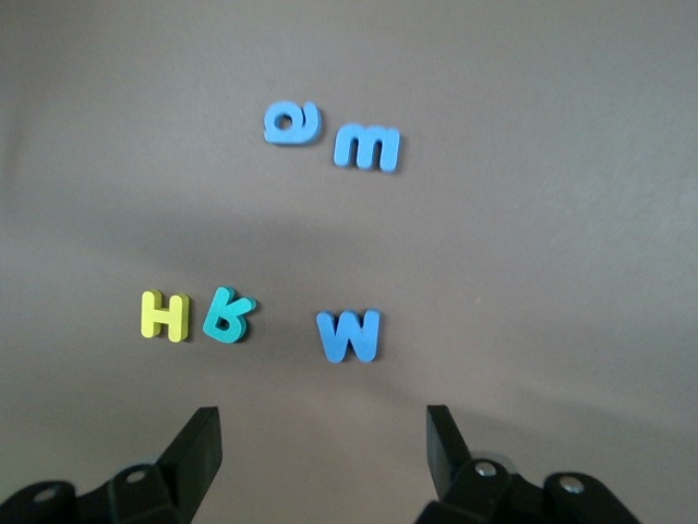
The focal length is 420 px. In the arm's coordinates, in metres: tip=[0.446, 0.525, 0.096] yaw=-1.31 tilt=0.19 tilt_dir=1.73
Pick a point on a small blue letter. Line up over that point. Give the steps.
Small blue letter: at (350, 332)
Where the gripper would land: (361, 347)
Gap right in the image ~ -0.007 m
Gap up in the image ~ 0.009 m
Image right, in the arm's axes = (cos(yaw), sin(yaw)) = (cos(-1.31), sin(-1.31)) = (0.258, -0.966)
Image up, in the arm's axes = (-sin(yaw), cos(yaw)) = (0.966, 0.258)
Move = gap right * image right + gap up * image up = -0.007 * (0.258, -0.966) + 0.009 * (0.966, 0.258) = (0.007, 0.009) m
New position = tip + move = (0.446, 0.525) + (0.007, 0.009) = (0.453, 0.534) m
Distance to move = sqrt(0.007**2 + 0.009**2) = 0.011 m
Lined up already (within 0.02 m)? 0.011 < 0.02, so yes
